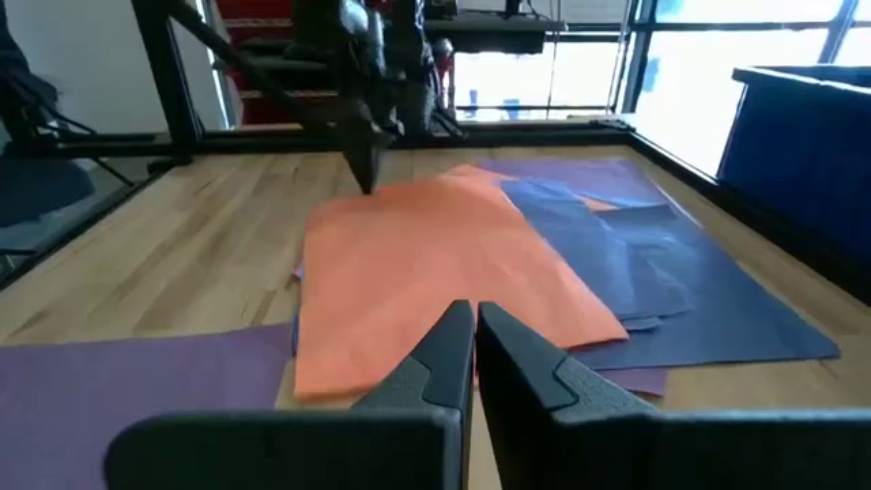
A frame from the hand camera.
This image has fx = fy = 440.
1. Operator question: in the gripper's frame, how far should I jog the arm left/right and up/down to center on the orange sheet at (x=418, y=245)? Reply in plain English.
The sideways and vertical offset from the gripper's axis to the orange sheet at (x=418, y=245) is 0.029 metres to the left and 0.098 metres down.
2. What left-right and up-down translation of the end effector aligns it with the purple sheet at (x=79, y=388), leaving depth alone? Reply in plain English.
For a straight-on approach to the purple sheet at (x=79, y=388), shift the end effector 0.242 metres to the left and 0.130 metres down.
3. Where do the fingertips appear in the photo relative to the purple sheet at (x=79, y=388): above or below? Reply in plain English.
In the photo, the fingertips are above the purple sheet at (x=79, y=388).
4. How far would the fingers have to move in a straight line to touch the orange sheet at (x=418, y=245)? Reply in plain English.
Straight-line range from the fingertips to the orange sheet at (x=418, y=245): 0.334 metres.
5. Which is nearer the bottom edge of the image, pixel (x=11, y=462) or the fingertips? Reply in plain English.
Pixel (x=11, y=462) is closer to the bottom edge than the fingertips.
